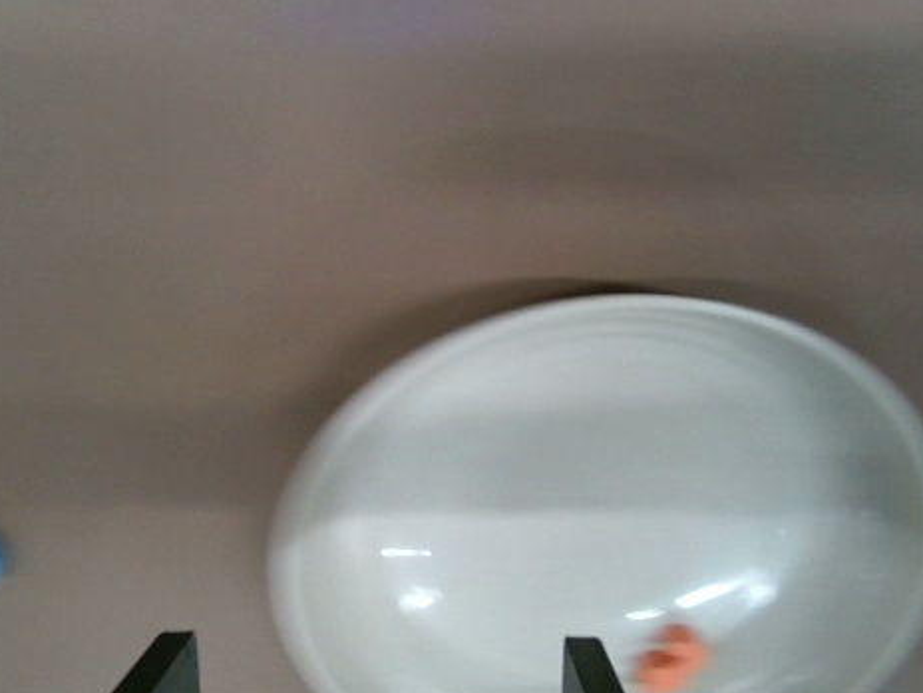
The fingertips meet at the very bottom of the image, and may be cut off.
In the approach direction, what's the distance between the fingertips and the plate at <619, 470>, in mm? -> about 77 mm
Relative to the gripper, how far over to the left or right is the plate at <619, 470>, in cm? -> 6.8 cm right
